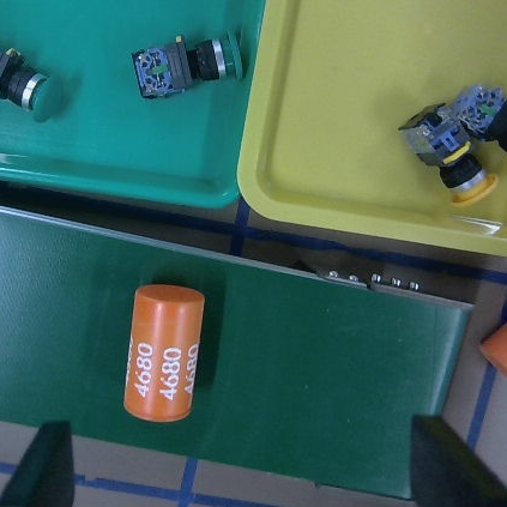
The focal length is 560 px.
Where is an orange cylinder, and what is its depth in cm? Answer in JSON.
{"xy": [168, 311], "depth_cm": 35.8}
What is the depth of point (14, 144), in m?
0.438
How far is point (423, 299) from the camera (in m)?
0.391
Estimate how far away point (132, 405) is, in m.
0.371
